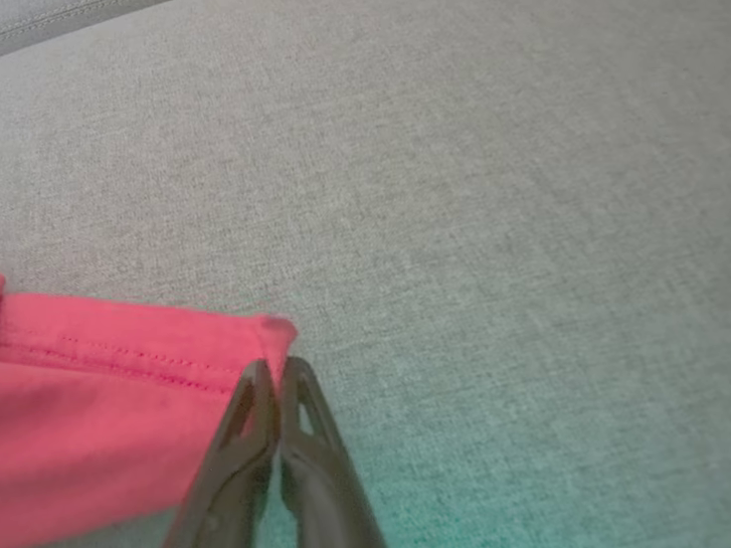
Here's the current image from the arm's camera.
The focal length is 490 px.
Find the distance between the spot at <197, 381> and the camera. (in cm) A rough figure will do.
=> 11 cm
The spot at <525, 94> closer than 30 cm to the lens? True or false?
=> true
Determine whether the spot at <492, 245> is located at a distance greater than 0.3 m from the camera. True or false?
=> false
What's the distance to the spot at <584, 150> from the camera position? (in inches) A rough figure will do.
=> 7 in
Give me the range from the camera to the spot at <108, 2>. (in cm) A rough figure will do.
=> 46 cm
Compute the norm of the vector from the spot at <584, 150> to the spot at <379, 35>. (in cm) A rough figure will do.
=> 11 cm
